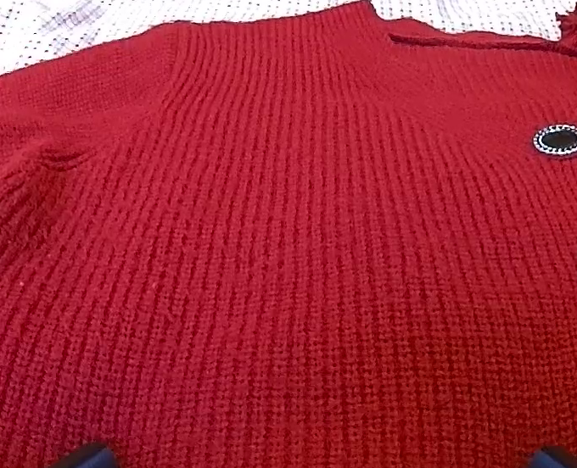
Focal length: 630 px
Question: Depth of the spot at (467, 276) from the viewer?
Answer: 0.185 m.

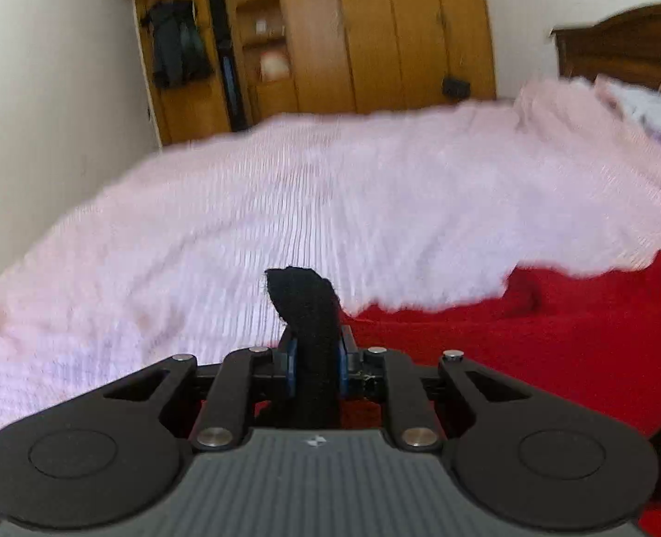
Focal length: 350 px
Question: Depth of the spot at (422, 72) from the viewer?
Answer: 2.377 m.

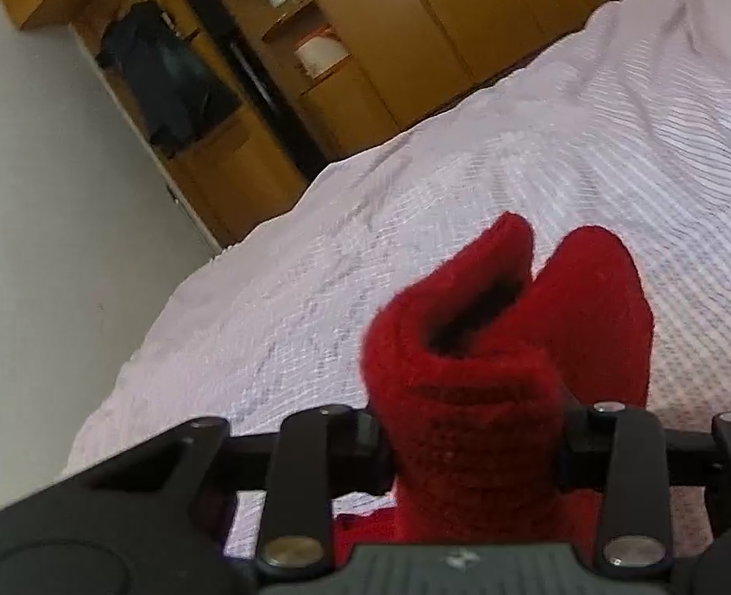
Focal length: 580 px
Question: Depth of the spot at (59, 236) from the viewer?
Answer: 2.711 m.

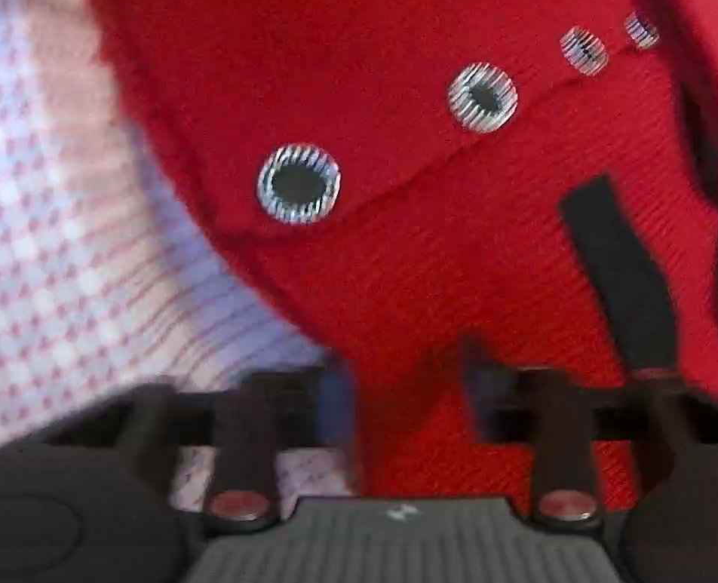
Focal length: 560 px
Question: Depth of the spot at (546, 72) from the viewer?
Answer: 0.193 m.

